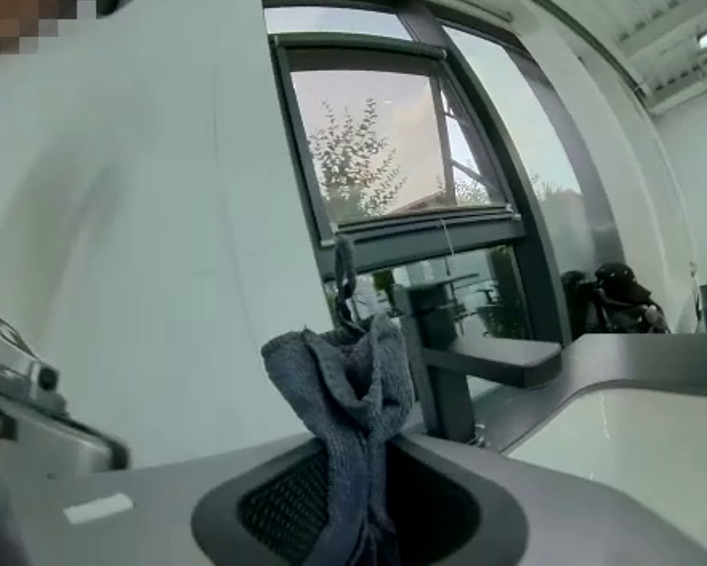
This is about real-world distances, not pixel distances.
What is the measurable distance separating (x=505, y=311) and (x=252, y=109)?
972 millimetres

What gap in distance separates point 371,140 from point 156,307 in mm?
771

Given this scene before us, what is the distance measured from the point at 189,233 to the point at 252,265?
9.3cm

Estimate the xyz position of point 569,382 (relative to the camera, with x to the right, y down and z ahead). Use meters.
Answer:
(0.306, 0.132, 0.249)

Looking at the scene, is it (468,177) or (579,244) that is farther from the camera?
(579,244)

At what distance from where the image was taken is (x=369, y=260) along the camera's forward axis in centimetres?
61.1

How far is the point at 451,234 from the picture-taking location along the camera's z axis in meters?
0.674

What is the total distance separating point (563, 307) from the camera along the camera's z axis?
689 millimetres

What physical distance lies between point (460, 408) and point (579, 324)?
49.62 inches

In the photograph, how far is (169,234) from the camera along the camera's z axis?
10.43 inches

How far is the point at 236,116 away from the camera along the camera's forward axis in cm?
30.9

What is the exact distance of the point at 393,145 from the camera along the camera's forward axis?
2.548 ft

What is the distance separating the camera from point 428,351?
8.02 inches

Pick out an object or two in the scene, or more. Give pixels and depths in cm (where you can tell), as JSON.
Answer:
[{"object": "tree", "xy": [351, 149], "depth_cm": 73.2}, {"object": "dark-framed window", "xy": [385, 149]}]

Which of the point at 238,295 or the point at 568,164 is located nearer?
the point at 238,295

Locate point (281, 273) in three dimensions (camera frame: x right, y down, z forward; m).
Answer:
(-0.086, -0.012, 0.284)

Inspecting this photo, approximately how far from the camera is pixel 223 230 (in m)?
0.279

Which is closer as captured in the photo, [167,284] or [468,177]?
[167,284]
